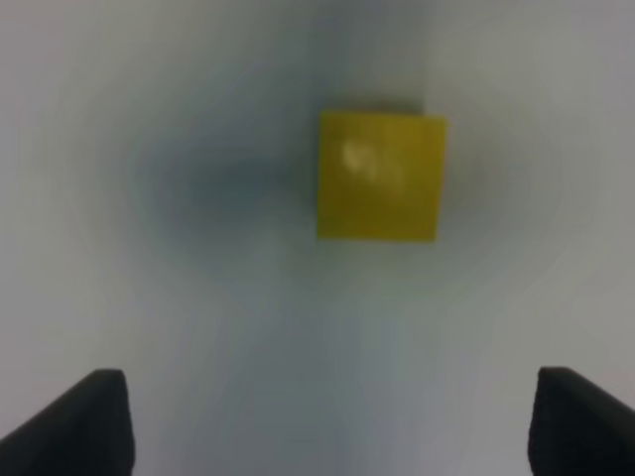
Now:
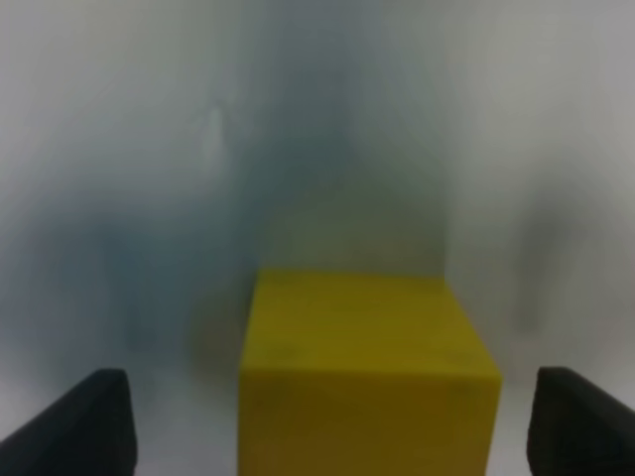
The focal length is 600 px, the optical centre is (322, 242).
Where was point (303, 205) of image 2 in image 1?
[351, 89]
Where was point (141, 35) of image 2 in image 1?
out of view
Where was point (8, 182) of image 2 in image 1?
[186, 74]
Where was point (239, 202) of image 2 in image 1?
[315, 87]
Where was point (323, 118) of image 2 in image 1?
[364, 36]
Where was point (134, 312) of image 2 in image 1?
[251, 156]
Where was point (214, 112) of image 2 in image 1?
[303, 33]
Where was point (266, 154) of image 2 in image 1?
[331, 57]
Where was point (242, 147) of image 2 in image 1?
[318, 53]
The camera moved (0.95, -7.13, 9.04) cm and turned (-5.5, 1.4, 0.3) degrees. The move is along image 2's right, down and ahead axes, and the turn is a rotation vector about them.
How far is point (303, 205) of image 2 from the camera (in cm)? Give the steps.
In image 1: (351, 89)
Lens distortion: small
With the camera's turn undone = (351, 89) rotated by (5.5, -1.4, -0.3) degrees = (336, 26)
Shift in y = 26 − 205 = -179 px
Pixels from centre = 26 − 242 = -216 px
Depth = (focal length × move down − pixels from centre × move ahead) / shift = (600 × (-7.13) − (-216) × 9.04) / (-179) = (-4278 − (-1952.64)) / (-179) = -2325.36 / (-179) = 13.0 cm
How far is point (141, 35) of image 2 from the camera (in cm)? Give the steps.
In image 1: out of view, so can't triangulate
Depth by eye ≈ 11.9 cm
